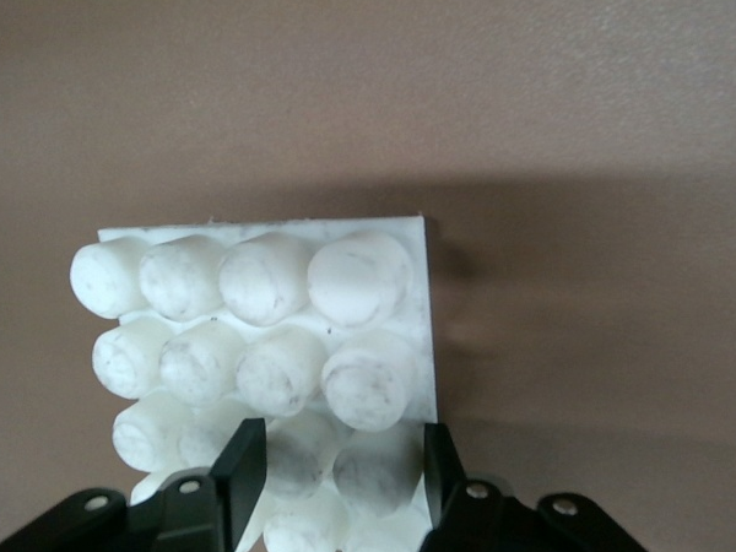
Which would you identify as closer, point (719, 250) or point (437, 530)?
point (437, 530)

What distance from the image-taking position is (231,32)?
15.1cm

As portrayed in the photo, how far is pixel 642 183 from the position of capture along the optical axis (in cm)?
11.8

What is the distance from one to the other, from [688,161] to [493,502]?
0.095 metres

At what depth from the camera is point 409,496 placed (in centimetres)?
14.4

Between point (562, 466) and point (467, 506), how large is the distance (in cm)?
5.4

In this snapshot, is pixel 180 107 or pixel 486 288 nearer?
pixel 486 288

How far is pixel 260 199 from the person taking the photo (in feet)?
0.533

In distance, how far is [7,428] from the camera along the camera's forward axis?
256 millimetres

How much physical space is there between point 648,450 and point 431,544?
0.270 feet

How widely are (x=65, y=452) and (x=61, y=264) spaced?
10.3 cm

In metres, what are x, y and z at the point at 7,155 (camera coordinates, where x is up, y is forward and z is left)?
(0.051, 0.202, 0.152)

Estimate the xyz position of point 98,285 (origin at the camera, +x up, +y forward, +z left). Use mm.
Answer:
(-3, 150, 85)

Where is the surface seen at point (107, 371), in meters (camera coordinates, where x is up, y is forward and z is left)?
(-0.031, 0.157, 0.086)

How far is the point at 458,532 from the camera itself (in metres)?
0.094

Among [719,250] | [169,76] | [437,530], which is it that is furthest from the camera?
[169,76]

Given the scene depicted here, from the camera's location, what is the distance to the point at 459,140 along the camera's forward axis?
0.436 feet

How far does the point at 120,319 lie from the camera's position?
0.547 feet

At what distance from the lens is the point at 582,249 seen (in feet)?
0.419

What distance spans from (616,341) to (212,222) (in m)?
0.137

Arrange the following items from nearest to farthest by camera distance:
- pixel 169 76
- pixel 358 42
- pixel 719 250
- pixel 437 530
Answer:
pixel 437 530
pixel 719 250
pixel 358 42
pixel 169 76

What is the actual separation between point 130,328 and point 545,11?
6.16 inches

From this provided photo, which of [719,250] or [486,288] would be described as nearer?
[719,250]
